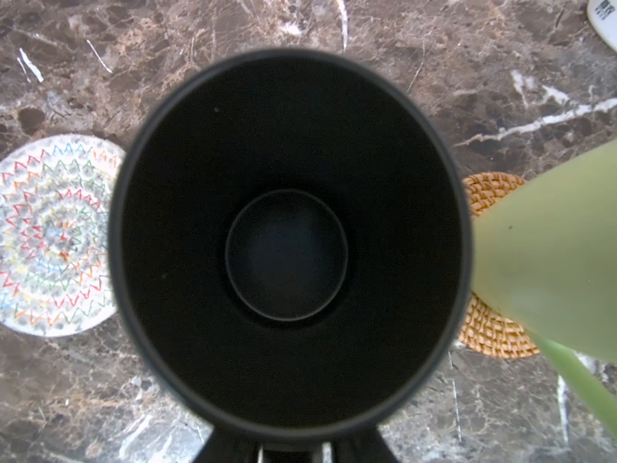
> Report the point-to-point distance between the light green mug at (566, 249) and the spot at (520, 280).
1.1 inches
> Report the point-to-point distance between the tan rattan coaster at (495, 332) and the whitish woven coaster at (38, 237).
10.6 inches
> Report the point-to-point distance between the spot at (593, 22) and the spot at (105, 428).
16.0 inches
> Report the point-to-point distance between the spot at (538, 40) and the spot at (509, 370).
8.5 inches
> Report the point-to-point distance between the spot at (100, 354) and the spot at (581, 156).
9.6 inches
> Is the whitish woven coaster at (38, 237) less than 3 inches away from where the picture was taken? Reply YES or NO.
NO
